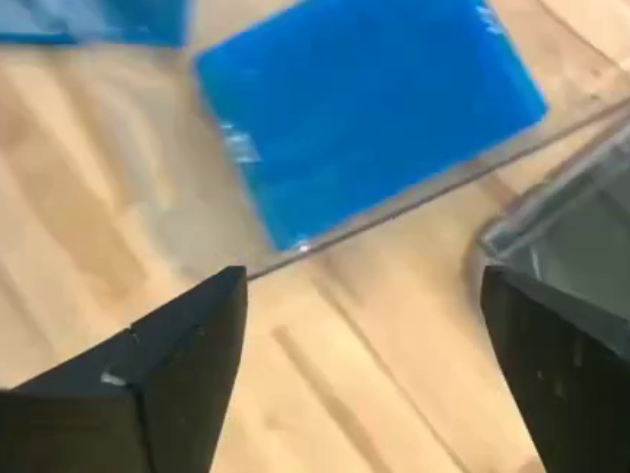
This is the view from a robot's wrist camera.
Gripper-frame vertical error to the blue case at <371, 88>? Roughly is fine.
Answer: Up: 1 in.
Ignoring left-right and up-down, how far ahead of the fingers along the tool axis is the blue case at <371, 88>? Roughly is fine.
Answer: About 7 in.
